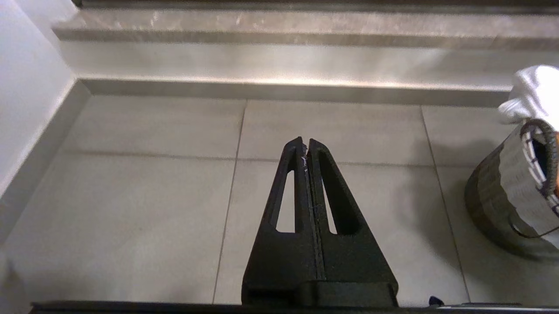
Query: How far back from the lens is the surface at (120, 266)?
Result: About 715 millimetres.
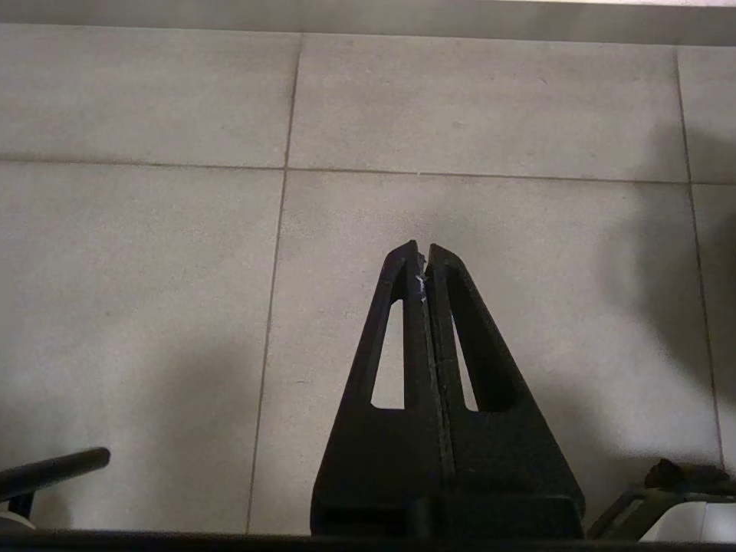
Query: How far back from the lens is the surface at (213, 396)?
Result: About 670 millimetres.
